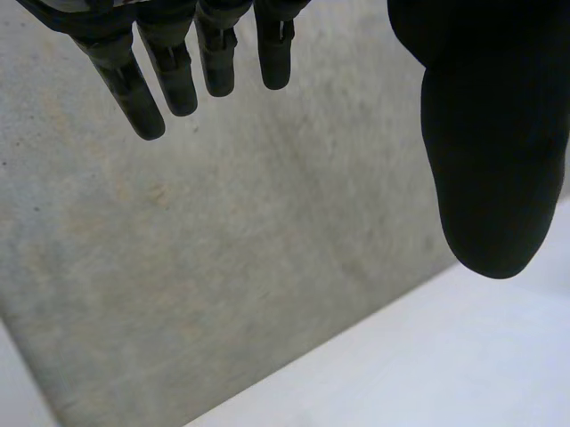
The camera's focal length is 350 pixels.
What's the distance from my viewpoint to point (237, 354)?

0.671 metres

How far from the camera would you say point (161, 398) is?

0.641 metres

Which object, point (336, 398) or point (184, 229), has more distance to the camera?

Point (184, 229)

